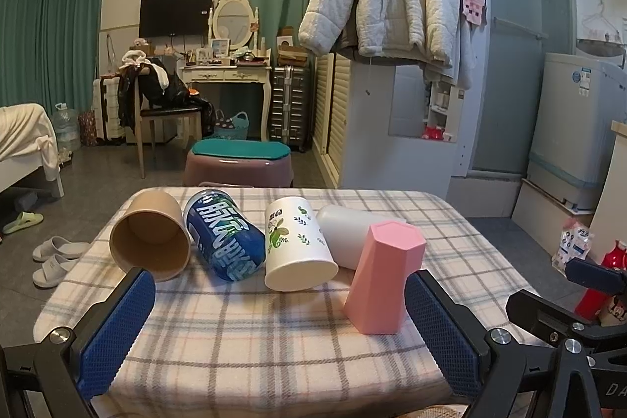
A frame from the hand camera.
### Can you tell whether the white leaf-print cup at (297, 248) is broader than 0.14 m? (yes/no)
no

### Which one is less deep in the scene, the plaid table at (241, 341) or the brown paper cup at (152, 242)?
plaid table

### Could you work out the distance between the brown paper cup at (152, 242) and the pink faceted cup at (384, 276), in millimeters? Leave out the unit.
275

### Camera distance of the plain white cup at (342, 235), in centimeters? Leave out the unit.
32.0

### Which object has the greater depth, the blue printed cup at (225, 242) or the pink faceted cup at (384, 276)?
blue printed cup

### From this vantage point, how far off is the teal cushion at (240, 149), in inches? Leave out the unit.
36.6

